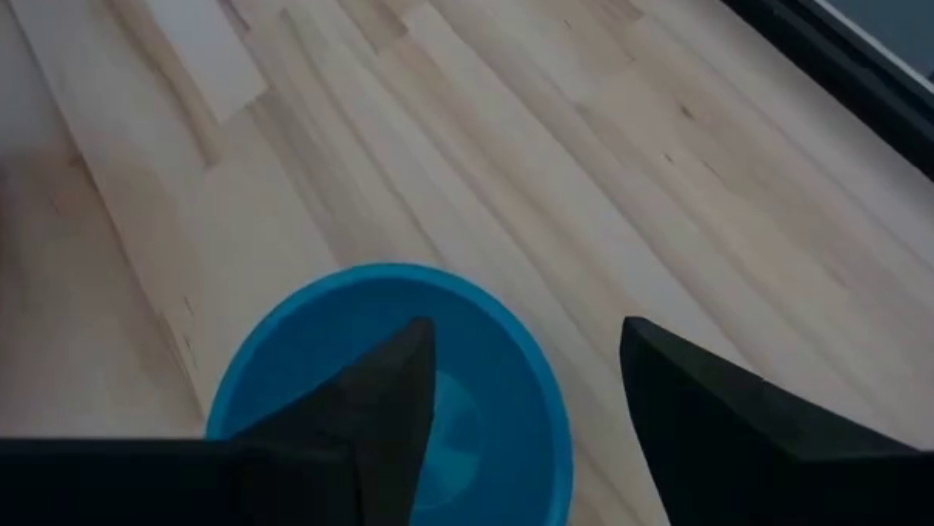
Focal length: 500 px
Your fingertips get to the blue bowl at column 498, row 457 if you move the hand 0.1 cm to the left, 11.9 cm down and 9.0 cm forward.
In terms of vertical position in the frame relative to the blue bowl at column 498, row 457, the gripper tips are further up.
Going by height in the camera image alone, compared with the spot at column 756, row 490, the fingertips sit higher.
